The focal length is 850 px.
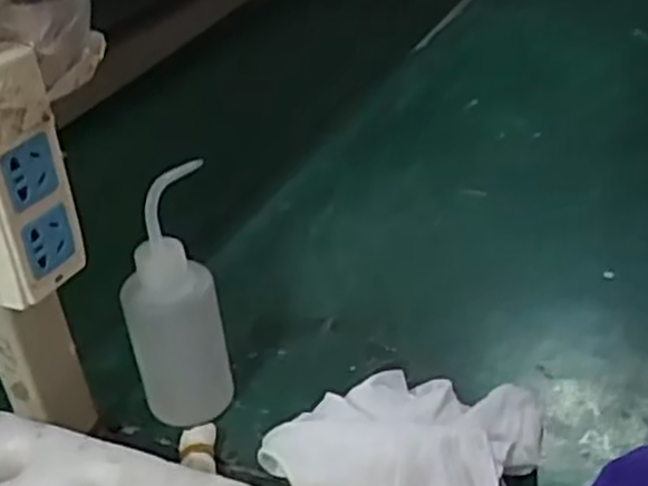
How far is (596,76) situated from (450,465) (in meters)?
0.717

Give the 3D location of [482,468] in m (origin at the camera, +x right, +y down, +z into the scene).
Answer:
(0.093, 0.133, 0.499)

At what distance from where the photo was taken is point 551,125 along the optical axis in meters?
0.956

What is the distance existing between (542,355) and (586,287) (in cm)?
10.3

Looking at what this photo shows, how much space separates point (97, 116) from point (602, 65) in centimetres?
78.8

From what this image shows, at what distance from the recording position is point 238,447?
0.571 metres

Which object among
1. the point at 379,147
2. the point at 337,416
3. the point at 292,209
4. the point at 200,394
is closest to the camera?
the point at 337,416

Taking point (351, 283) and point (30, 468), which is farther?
point (351, 283)

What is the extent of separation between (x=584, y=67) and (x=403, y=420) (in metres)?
0.751

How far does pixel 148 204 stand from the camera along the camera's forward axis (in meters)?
0.536

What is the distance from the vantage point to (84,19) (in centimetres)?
47.2

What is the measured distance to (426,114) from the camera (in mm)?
1002

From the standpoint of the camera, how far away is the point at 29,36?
0.447 meters

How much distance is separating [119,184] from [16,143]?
3.729 feet

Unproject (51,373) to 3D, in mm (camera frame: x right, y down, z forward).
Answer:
(-169, 81, 532)

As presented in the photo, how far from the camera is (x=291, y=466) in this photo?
0.498 m

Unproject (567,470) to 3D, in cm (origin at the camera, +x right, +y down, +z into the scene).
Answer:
(15.6, 14.6, 54.0)

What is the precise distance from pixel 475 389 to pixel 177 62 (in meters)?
0.936

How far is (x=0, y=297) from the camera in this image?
466mm

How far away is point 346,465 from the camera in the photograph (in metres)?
0.490

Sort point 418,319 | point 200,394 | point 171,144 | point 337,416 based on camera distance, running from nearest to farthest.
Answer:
point 337,416 → point 200,394 → point 418,319 → point 171,144

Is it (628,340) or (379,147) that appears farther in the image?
(379,147)

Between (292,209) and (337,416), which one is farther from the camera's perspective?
(292,209)
